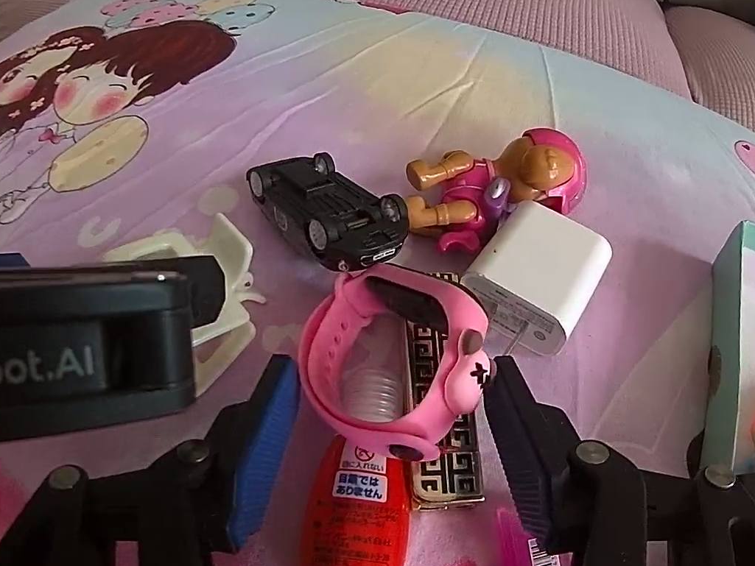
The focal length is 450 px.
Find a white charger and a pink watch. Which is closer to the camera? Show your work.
White charger: at (535, 277), depth: about 14.5 cm
Pink watch: at (417, 296), depth: about 12.1 cm
Compare the depths: 12.1 < 14.5
Closer to the camera: pink watch
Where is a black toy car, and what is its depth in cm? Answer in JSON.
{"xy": [351, 230], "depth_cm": 14.6}
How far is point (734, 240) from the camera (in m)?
0.154
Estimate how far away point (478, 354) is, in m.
0.103
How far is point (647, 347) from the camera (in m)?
0.150
